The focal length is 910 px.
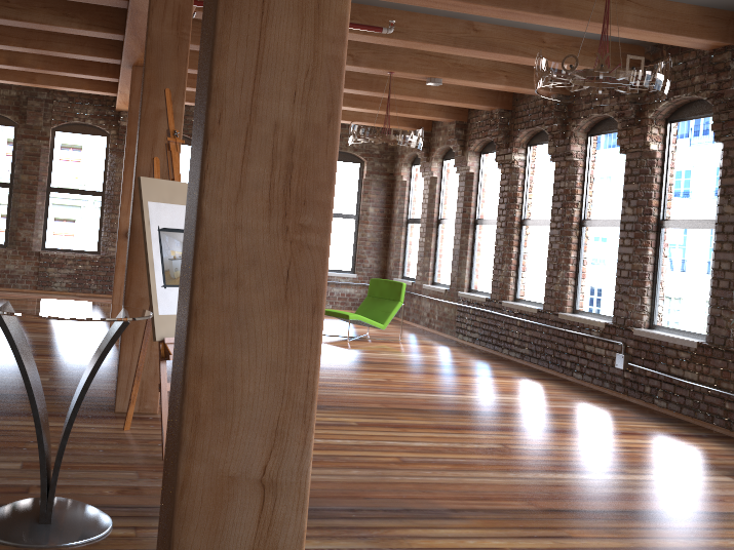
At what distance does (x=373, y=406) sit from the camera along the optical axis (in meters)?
7.25

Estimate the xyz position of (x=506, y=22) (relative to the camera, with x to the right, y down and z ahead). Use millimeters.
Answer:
(1268, -2300, 8207)

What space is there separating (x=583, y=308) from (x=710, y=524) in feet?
17.5

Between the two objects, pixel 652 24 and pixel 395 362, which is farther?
pixel 395 362

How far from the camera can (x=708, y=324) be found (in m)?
7.84

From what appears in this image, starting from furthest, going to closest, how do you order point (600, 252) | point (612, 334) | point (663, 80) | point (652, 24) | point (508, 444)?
1. point (600, 252)
2. point (612, 334)
3. point (652, 24)
4. point (508, 444)
5. point (663, 80)

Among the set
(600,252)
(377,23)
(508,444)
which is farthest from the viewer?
(600,252)

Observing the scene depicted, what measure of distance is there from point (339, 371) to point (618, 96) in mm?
4166

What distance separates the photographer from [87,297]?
1469 cm

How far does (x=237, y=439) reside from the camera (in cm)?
193

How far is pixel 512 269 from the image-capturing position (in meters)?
11.6

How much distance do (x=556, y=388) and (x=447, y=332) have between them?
13.9 ft

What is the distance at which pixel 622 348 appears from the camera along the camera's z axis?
29.2 ft

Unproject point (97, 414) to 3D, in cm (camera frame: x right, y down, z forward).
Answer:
(-180, 93, 606)

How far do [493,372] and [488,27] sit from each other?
3.69m

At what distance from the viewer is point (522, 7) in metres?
6.80

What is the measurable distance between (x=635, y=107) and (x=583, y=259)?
77.0 inches

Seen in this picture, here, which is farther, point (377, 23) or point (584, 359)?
point (584, 359)

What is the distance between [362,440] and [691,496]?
2.00 meters

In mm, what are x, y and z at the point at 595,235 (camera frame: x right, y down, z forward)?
(2463, -430, 9884)

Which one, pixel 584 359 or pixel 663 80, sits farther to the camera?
pixel 584 359

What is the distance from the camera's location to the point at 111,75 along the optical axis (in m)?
11.6

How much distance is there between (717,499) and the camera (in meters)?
5.35
